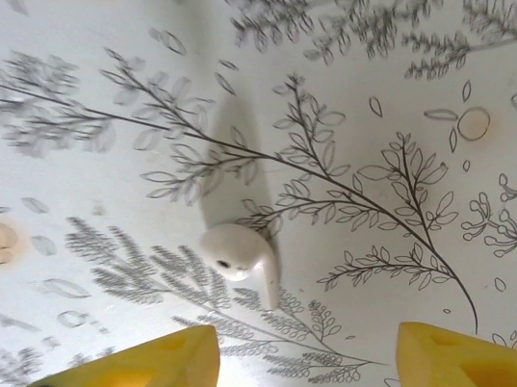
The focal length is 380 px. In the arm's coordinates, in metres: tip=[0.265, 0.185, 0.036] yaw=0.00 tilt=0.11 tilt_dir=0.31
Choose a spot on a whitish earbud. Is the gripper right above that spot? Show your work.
Whitish earbud: at (234, 249)
Going straight down, the gripper lands at: (298, 283)
Error right in the picture ≈ -0.018 m
Error up in the picture ≈ 0.017 m
Picture right, in the arm's axes = (cos(yaw), sin(yaw)) = (cos(0.00), sin(0.00)) = (1.000, 0.000)
Picture up, in the arm's axes = (-sin(yaw), cos(yaw)) = (0.000, 1.000)
Move = error right × picture right + error up × picture up = -0.018 × (1.000, 0.000) + 0.017 × (0.000, 1.000) = (-0.018, 0.017) m
Target = tip + move = (0.265, 0.185) + (-0.018, 0.017) = (0.247, 0.202) m
Length of the move = √((-0.018)² + 0.017²) = 0.025 m
Lined up (within 0.02 m)? 0.025 ≥ 0.02, so no
